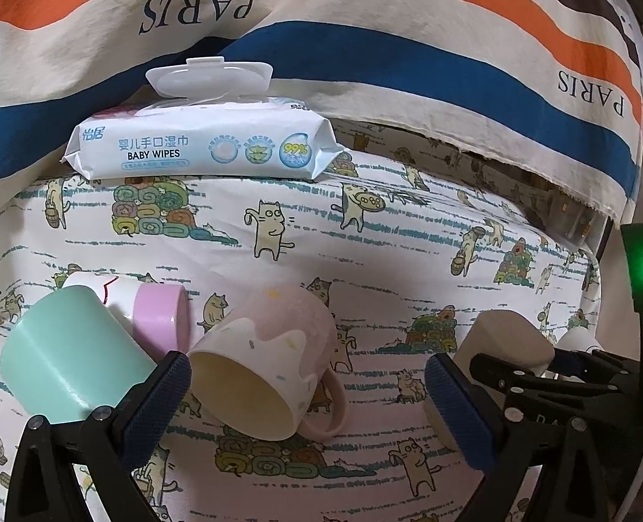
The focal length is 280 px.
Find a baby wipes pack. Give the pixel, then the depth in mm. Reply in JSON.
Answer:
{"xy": [202, 144], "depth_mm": 164}

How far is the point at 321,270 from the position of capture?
0.242m

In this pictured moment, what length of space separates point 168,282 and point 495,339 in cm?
26.6

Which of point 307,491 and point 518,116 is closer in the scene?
point 307,491

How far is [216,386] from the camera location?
0.524ft

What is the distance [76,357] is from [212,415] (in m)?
0.113

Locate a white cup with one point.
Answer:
(95,287)

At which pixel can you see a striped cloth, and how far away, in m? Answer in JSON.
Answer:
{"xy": [352, 37], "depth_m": 0.201}

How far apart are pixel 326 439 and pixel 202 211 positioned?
19.7cm

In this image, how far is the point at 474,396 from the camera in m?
0.074

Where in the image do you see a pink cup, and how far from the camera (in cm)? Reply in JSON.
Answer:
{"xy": [159, 312], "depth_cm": 17.7}

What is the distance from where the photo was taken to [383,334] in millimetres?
285

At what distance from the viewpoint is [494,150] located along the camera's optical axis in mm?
266

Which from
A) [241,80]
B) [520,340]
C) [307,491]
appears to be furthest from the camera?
[241,80]

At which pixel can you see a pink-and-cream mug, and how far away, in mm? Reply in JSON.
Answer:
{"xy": [269, 370], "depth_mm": 134}

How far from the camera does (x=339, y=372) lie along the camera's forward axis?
9.41 inches

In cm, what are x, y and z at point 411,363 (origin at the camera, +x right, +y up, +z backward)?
(9.5, -10.5, -26.6)

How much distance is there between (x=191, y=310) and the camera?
23.6 cm

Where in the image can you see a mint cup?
[64,356]

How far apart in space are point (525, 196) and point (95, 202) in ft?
2.123

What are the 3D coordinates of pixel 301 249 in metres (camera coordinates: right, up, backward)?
(-0.016, 0.010, -0.228)

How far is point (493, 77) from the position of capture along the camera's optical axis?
21.6 cm

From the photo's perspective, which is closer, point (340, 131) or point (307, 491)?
point (307, 491)
